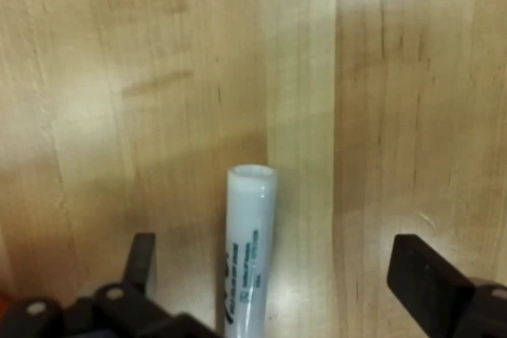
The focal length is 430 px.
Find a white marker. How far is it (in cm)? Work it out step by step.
Pixel: (250, 188)
Edge pixels: (226, 258), (269, 259)
Apparent size = √((269 - 226)² + (259 - 258)²) = 43 px
Real size ≈ 1.6 cm
Distance from the camera = focal length · real size / apparent size = 430 · 1.6 / 43 = 16.0 cm
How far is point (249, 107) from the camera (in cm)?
16.2
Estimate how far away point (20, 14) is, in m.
0.145
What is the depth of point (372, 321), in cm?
19.9
